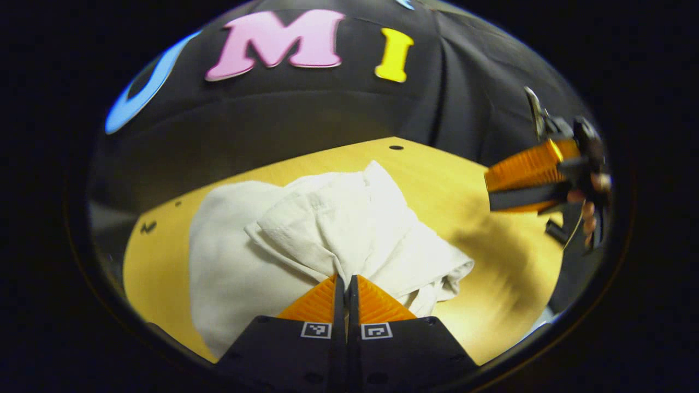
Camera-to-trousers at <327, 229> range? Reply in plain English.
The distance between the lens and the trousers at <327, 229> is 158 mm.

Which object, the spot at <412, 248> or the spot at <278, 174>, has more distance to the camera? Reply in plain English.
Comparing how far the spot at <412, 248> and the spot at <278, 174> are from the camera, the farther is the spot at <278, 174>.

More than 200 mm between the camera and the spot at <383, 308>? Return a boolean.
false

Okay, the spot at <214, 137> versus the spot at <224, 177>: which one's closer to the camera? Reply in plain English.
Between the spot at <214, 137> and the spot at <224, 177>, the one that comes first in depth is the spot at <214, 137>.

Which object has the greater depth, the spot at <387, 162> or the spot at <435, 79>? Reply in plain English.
Seen from the camera, of the spot at <387, 162> and the spot at <435, 79> the further one is the spot at <435, 79>.

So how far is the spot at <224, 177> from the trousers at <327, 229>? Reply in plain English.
The distance separating the spot at <224, 177> and the trousers at <327, 229> is roughly 441 mm.

